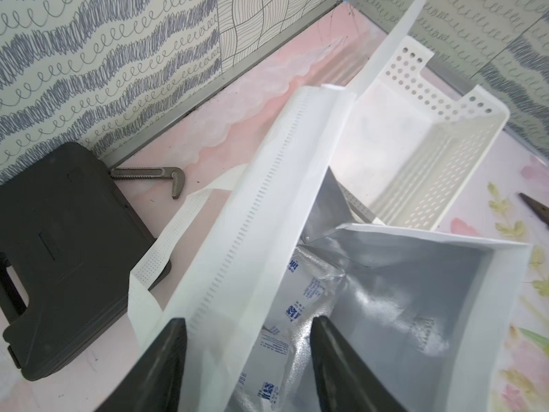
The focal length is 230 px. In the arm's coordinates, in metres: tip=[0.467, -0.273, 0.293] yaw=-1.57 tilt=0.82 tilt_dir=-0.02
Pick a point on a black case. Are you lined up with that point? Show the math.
Black case: at (57, 224)
Going straight down, the gripper lands at: (248, 330)
Offset right in the picture ~ -0.248 m
Offset up in the picture ~ 0.092 m
Picture right, in the arm's axes = (cos(yaw), sin(yaw)) = (cos(-1.57), sin(-1.57)) = (0.001, -1.000)
Picture up, in the arm's axes = (-sin(yaw), cos(yaw)) = (1.000, 0.001)
Move = offset right * picture right + offset up * picture up = -0.248 * (0.001, -1.000) + 0.092 * (1.000, 0.001) = (0.092, 0.248) m
New position = tip + move = (0.467, -0.273) + (0.092, 0.248) = (0.559, -0.025) m
Distance to move = sqrt(0.092**2 + 0.248**2) = 0.265 m
Lined up (within 0.02 m)? 0.265 >= 0.02, so no
